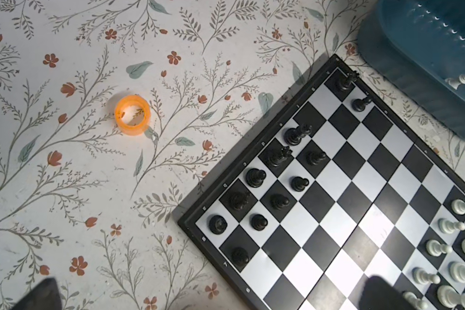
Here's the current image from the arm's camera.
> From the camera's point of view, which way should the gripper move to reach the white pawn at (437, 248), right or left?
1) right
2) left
1)
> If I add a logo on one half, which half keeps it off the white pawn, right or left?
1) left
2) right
1)
